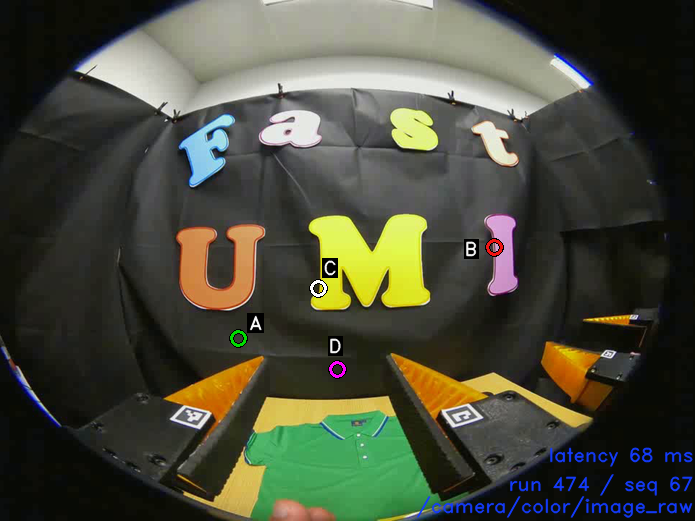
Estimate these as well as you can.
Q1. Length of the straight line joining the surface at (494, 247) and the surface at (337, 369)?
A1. 0.648 metres.

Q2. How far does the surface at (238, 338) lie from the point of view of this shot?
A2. 0.610 metres.

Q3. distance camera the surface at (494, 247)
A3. 0.635 metres.

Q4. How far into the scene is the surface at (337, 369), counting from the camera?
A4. 0.618 metres.

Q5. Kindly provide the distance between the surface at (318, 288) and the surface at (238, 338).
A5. 0.306 metres.

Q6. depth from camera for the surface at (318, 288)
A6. 0.647 metres.

